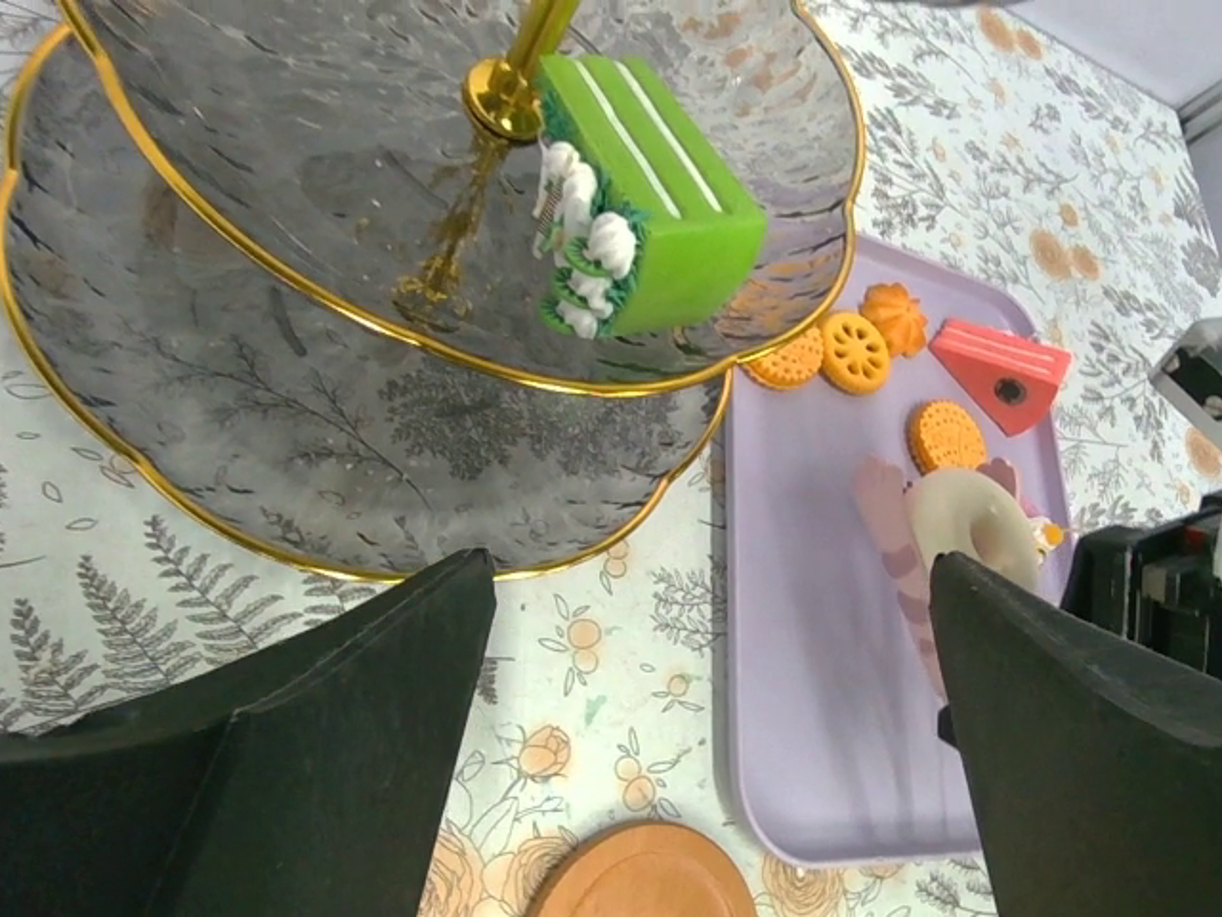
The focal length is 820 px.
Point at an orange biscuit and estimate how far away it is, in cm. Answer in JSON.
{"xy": [944, 430], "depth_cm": 42.6}
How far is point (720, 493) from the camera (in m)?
0.358
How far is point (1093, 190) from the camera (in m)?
0.628
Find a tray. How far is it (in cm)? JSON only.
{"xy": [848, 774], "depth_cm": 34.3}
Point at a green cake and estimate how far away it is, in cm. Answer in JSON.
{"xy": [652, 220], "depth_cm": 17.4}
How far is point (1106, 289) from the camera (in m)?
0.589
